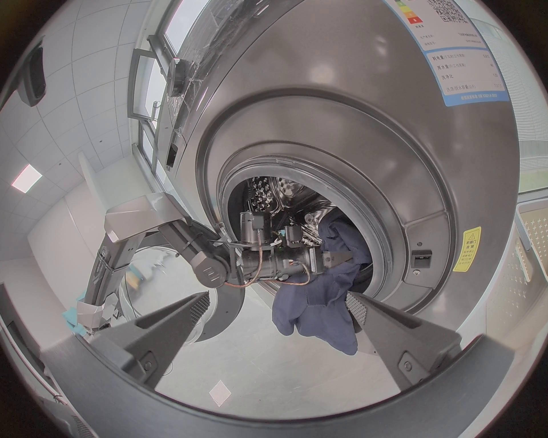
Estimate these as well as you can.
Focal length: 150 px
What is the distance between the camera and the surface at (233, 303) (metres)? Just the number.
0.396
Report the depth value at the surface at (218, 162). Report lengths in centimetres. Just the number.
22.0
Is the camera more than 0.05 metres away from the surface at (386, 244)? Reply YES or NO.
YES
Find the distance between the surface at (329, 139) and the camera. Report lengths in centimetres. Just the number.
11.0
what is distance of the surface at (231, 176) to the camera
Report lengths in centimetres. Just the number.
21.4
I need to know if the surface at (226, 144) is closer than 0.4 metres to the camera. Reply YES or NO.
YES
